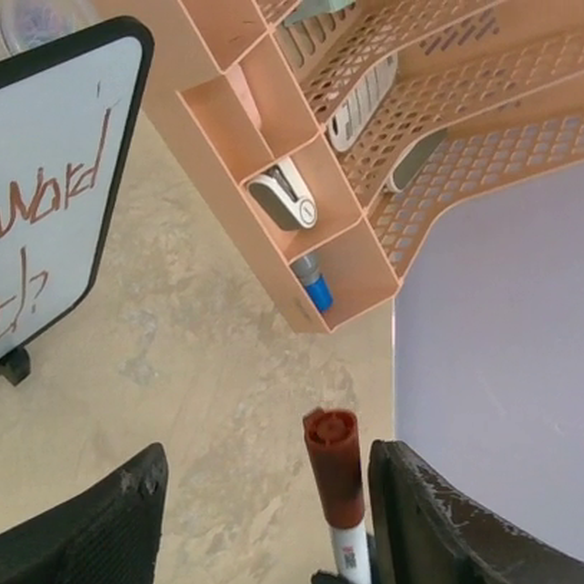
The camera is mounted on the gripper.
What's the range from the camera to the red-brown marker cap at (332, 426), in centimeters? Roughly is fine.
14 cm
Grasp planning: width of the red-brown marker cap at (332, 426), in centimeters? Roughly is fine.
1 cm
